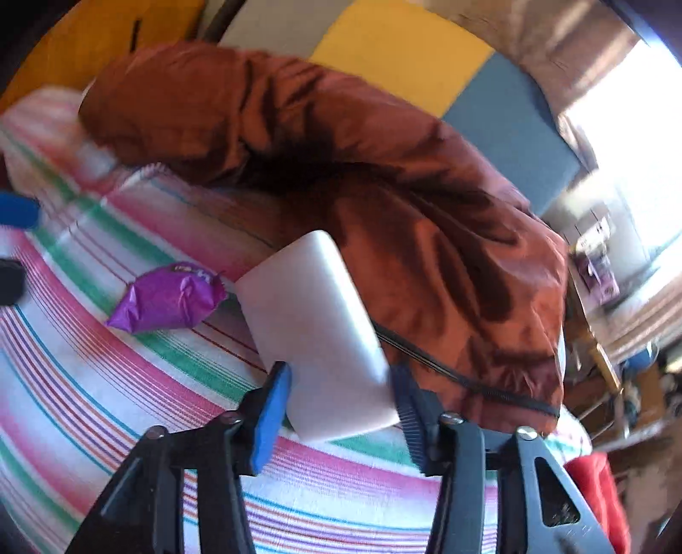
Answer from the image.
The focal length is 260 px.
Of the spot at pixel (228, 304) and the spot at pixel (152, 324), the camera is closer to the spot at pixel (152, 324).
From the look of it, the spot at pixel (466, 217) is 139 mm from the camera.
In the real scene, the spot at pixel (228, 304) and the spot at pixel (466, 217) are separated by 154 mm, point to point.
